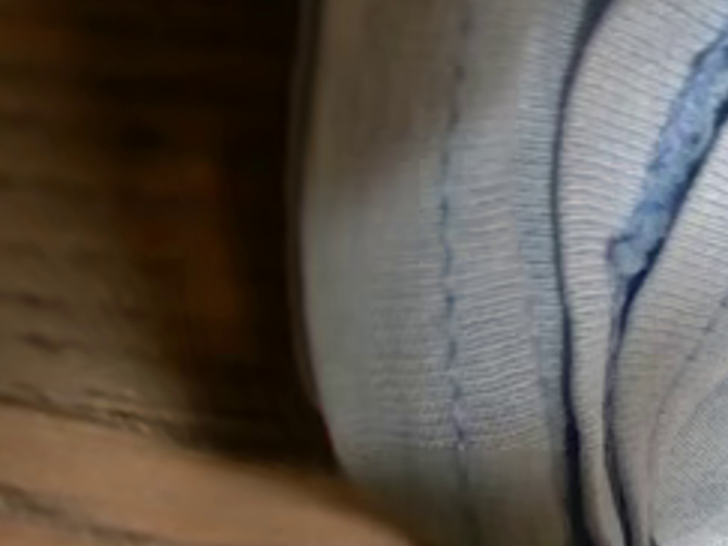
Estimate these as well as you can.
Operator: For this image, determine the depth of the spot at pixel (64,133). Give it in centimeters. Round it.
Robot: 8 centimeters
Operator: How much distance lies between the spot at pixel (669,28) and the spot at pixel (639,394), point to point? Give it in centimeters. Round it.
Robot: 3 centimeters
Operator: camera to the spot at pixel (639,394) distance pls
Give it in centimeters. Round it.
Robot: 9 centimeters
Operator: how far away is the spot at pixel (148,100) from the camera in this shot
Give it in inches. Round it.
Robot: 3 inches
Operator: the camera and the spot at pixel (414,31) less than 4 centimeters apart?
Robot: nope
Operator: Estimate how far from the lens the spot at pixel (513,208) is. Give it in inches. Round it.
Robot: 3 inches
